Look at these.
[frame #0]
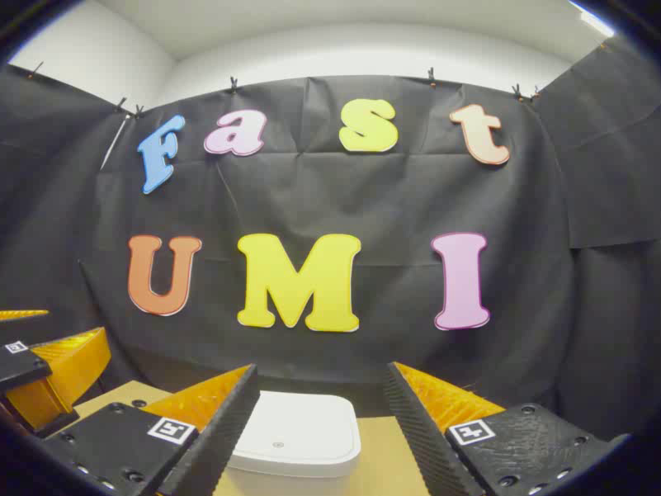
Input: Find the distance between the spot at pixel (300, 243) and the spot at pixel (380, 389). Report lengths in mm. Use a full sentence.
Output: Between the spot at pixel (300, 243) and the spot at pixel (380, 389), the distance is 532 millimeters.
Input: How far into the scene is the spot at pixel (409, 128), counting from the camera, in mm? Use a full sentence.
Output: Relative to the camera, the spot at pixel (409, 128) sits at a depth of 781 millimeters.
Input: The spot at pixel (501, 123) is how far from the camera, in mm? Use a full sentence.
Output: The spot at pixel (501, 123) appears at a camera distance of 705 millimeters.
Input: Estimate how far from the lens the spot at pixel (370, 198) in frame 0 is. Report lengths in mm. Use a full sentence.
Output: The spot at pixel (370, 198) in frame 0 is at a depth of 756 millimeters.
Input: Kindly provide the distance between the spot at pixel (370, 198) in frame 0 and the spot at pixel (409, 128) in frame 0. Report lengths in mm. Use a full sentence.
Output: A straight line from the spot at pixel (370, 198) in frame 0 to the spot at pixel (409, 128) in frame 0 would be 336 millimeters long.
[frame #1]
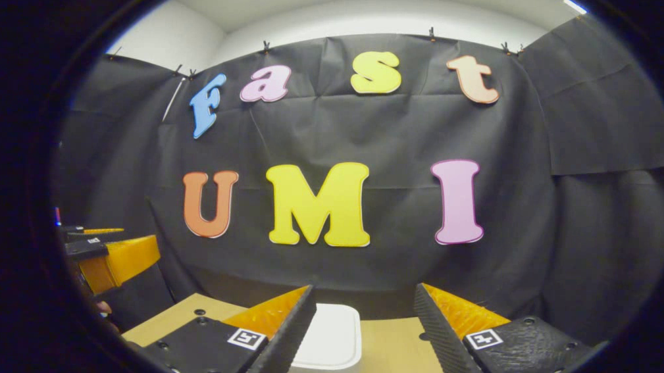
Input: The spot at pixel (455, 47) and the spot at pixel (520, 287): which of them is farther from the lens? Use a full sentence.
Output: Comparing the spot at pixel (455, 47) with the spot at pixel (520, 287), the object at greater depth is the spot at pixel (455, 47).
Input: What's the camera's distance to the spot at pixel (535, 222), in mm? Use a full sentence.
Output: In camera coordinates, the spot at pixel (535, 222) has a depth of 454 millimeters.
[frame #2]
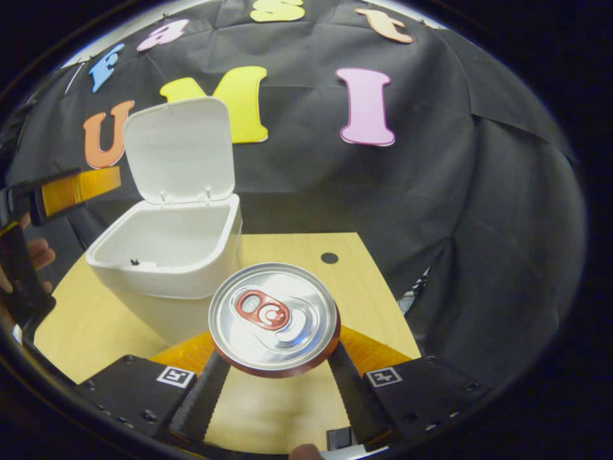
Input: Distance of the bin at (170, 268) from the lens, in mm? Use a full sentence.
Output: From the lens, the bin at (170, 268) is about 159 millimeters away.
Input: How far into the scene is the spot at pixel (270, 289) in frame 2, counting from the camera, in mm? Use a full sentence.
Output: The distance from the camera to the spot at pixel (270, 289) in frame 2 is 98 millimeters.
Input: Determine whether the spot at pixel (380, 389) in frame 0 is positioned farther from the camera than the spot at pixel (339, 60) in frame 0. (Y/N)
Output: N
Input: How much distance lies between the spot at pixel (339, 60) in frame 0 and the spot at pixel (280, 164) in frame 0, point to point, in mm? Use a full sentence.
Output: Between the spot at pixel (339, 60) in frame 0 and the spot at pixel (280, 164) in frame 0, the distance is 724 millimeters.
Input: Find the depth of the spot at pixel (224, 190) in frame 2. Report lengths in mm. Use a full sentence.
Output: The distance between the lens and the spot at pixel (224, 190) in frame 2 is 310 millimeters.
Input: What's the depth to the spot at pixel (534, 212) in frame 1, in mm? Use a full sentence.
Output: Relative to the camera, the spot at pixel (534, 212) in frame 1 sits at a depth of 462 millimeters.
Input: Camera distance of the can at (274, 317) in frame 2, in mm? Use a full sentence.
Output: Along the camera's viewing axis, the can at (274, 317) in frame 2 is 88 millimeters out.
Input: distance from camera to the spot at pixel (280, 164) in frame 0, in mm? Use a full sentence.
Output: The depth of the spot at pixel (280, 164) in frame 0 is 808 millimeters.
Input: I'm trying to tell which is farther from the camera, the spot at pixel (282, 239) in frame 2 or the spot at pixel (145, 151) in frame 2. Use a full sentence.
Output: Ranking the spot at pixel (282, 239) in frame 2 and the spot at pixel (145, 151) in frame 2 by depth, the farther comes out as the spot at pixel (282, 239) in frame 2.
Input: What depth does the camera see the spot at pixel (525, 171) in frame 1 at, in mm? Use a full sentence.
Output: The distance from the camera to the spot at pixel (525, 171) in frame 1 is 490 millimeters.
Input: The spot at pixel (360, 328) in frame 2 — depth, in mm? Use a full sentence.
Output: The camera is separated from the spot at pixel (360, 328) in frame 2 by 397 millimeters.
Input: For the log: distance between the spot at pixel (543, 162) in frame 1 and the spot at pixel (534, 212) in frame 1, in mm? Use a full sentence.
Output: A straight line from the spot at pixel (543, 162) in frame 1 to the spot at pixel (534, 212) in frame 1 would be 216 millimeters long.
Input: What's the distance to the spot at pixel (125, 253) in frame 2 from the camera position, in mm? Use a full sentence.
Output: The camera is separated from the spot at pixel (125, 253) in frame 2 by 222 millimeters.
